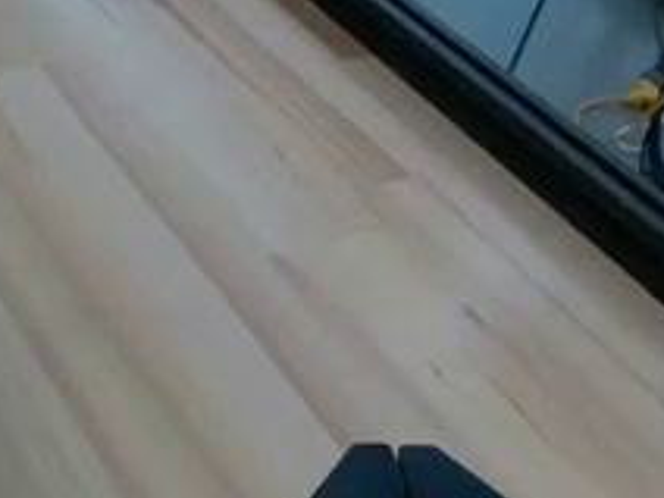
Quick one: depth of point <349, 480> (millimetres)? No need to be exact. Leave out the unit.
96
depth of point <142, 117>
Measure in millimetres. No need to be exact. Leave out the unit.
355
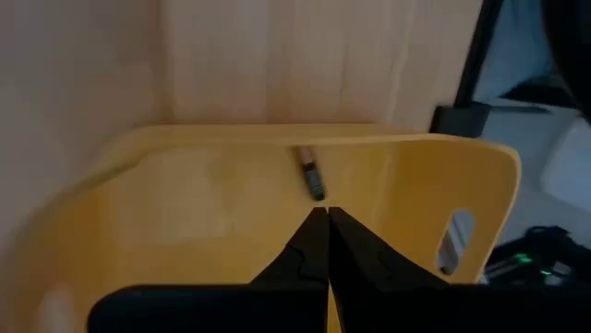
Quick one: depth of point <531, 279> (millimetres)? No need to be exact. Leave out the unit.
369
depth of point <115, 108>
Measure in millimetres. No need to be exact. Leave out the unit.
130
